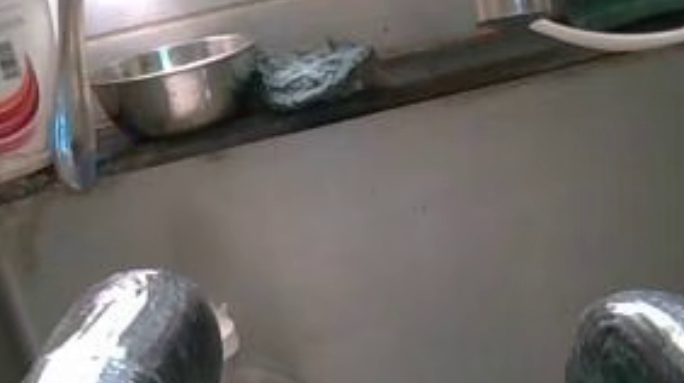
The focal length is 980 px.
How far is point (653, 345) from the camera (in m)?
0.088
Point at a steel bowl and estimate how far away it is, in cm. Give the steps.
Location: (178, 88)
Endpoints: (105, 107), (253, 70)
Size in pixels = √((253 - 105)² + (107 - 70)²) = 153 px
Real size ≈ 7.5 cm
Distance from the camera = focal length · real size / size in pixels = 980 · 7.5 / 153 = 48.0 cm
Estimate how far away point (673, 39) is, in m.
0.481
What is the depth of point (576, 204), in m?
0.530
